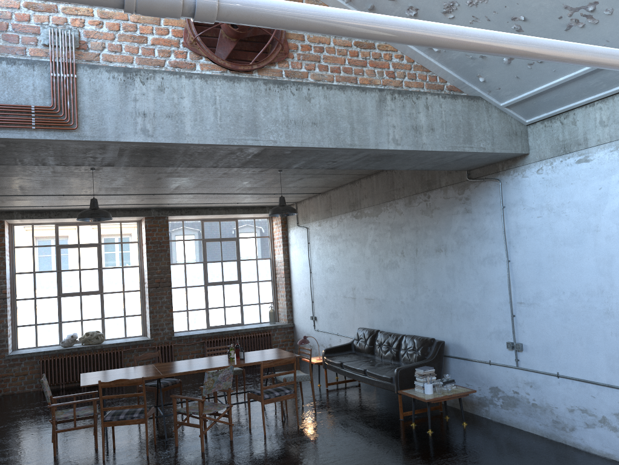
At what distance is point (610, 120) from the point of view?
5524mm

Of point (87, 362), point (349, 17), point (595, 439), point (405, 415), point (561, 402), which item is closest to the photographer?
point (349, 17)

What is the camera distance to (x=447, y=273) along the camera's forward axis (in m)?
8.07

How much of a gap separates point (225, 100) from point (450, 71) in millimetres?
2650

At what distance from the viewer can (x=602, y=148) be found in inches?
221

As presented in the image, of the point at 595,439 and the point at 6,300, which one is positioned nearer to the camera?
the point at 595,439

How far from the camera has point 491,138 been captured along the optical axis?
6.31 meters

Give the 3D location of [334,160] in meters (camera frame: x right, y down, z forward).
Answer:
(0.29, -0.82, 6.14)

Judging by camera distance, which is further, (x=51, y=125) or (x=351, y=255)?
(x=351, y=255)

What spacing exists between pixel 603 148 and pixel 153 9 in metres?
5.32

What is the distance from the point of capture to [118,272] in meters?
13.2

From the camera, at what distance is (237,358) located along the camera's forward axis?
8.35 metres

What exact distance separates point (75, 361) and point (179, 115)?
8.99 meters

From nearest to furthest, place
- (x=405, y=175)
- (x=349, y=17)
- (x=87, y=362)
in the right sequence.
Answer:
(x=349, y=17) < (x=405, y=175) < (x=87, y=362)

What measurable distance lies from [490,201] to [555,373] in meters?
2.29

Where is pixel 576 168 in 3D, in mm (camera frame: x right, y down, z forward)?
(2948, -711, 5921)

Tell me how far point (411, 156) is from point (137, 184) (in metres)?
5.36

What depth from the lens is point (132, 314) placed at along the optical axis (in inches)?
519

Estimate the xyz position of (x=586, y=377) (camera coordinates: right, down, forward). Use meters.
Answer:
(3.05, 1.60, 5.91)

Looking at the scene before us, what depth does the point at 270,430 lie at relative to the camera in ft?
24.6

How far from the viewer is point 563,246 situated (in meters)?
6.12

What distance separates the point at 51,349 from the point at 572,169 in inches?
433

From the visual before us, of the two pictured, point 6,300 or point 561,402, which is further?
point 6,300
